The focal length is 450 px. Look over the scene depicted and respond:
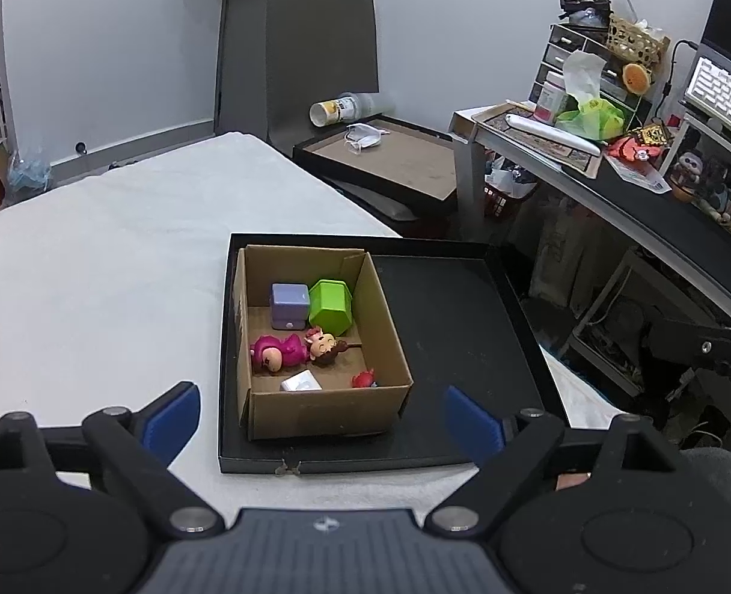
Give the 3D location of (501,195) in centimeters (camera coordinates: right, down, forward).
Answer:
(27.2, -19.8, 84.4)

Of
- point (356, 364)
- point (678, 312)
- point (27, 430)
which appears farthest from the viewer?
point (678, 312)

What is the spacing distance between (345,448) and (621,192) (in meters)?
0.509

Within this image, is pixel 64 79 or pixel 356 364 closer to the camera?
pixel 356 364

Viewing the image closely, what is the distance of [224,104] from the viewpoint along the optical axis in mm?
1774

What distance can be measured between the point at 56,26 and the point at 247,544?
68.50 inches

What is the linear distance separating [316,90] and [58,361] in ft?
2.978

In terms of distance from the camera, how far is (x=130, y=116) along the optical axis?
1.532 metres

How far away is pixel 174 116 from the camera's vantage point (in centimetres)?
169.0

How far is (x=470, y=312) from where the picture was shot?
2.121ft

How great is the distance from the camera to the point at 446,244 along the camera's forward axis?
703mm

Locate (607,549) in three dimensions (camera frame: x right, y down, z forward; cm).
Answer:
(3.6, 3.6, 5.0)

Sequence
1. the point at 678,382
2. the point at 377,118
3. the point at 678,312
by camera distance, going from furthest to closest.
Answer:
1. the point at 377,118
2. the point at 678,312
3. the point at 678,382

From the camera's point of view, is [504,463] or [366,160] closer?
[504,463]

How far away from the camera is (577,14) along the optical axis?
0.707 meters

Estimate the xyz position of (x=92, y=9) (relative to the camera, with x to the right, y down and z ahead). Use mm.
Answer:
(-945, -1021, 1120)

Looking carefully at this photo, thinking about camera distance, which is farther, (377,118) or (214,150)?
(377,118)

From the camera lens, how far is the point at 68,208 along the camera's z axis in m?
0.635

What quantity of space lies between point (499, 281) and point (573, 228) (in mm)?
306

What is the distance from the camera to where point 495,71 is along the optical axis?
99.3 centimetres

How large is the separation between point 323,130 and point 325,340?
76.2cm

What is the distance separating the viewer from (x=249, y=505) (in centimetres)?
38.6

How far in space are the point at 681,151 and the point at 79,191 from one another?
1.086m
